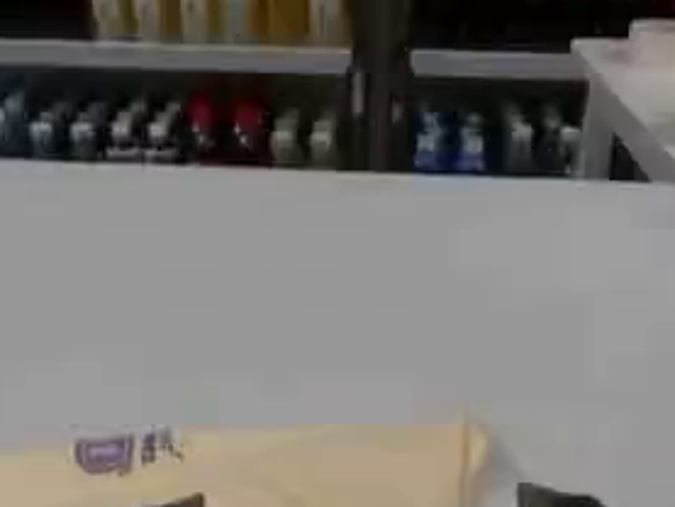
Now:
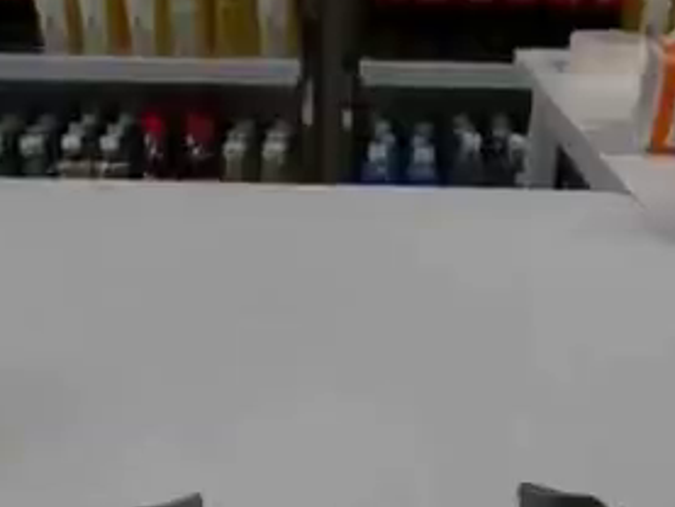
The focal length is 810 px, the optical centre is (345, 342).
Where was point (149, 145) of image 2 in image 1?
[198, 132]
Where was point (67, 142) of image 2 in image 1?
[116, 129]
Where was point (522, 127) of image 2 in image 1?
[575, 119]
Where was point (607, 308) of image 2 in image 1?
[674, 303]
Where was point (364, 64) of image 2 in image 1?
[416, 54]
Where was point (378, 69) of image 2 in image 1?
[431, 58]
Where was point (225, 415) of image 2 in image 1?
[285, 403]
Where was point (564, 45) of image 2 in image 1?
[622, 34]
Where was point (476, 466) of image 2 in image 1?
[541, 462]
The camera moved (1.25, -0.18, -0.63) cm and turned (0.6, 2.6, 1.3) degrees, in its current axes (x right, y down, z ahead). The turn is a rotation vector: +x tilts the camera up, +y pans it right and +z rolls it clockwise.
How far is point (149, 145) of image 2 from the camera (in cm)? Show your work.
In image 1: (198, 132)
Lens distortion: small
Corrected for the turn = (198, 132) rotated by (-0.6, -2.6, -1.3) degrees = (155, 143)
Parallax in x = 155 - 149 = 6 px, too small to triangulate
Estimated depth ≈ 141.0 cm
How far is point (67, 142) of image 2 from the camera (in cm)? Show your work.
In image 1: (116, 129)
Lens distortion: small
Corrected for the turn = (116, 129) rotated by (-0.6, -2.6, -1.3) degrees = (72, 141)
Parallax in x = 72 - 67 = 5 px, too small to triangulate
Estimated depth ≈ 142.2 cm
